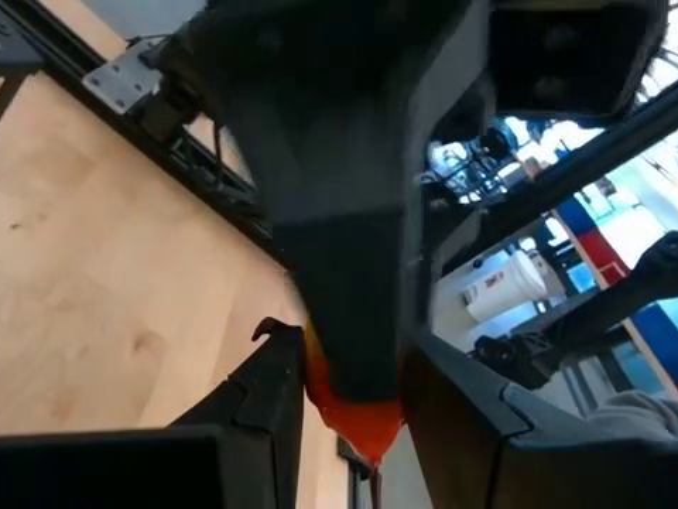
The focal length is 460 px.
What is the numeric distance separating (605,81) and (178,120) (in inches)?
17.56

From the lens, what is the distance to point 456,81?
0.314 ft

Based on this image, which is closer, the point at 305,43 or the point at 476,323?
the point at 305,43

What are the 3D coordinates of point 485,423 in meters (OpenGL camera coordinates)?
(0.020, -0.023, -0.064)

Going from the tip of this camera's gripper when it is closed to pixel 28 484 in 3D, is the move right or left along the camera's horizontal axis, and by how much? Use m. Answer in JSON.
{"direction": "left", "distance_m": 0.028}

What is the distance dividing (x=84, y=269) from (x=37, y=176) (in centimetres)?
9.5

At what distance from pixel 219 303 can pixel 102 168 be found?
0.582 feet

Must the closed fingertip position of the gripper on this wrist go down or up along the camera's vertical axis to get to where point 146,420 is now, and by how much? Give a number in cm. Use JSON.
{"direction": "down", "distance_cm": 10.4}

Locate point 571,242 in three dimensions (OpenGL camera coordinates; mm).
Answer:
(2010, 103, -4087)

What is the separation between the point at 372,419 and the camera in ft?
0.33

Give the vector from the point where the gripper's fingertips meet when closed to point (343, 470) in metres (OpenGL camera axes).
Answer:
(0.002, -0.202, -0.359)

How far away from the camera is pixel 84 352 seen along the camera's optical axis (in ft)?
1.06

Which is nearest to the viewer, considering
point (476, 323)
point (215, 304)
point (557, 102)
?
point (557, 102)

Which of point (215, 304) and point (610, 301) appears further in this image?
point (610, 301)

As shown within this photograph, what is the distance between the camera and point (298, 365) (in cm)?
8.6

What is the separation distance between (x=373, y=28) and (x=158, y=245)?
402mm

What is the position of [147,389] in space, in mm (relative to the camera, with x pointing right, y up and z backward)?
(-150, -106, -347)

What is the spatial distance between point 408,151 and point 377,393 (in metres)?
0.05

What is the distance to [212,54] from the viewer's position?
9.1cm

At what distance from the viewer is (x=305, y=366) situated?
0.10m

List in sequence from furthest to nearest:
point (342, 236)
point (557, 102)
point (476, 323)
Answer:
point (476, 323), point (557, 102), point (342, 236)

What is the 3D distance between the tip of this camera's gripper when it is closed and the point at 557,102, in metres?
0.11

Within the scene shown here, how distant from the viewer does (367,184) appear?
0.09 meters

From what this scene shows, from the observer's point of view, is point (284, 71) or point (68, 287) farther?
point (68, 287)

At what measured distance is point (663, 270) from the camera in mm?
576

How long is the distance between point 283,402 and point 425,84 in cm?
6.2

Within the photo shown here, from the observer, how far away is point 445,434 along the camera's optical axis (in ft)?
0.26
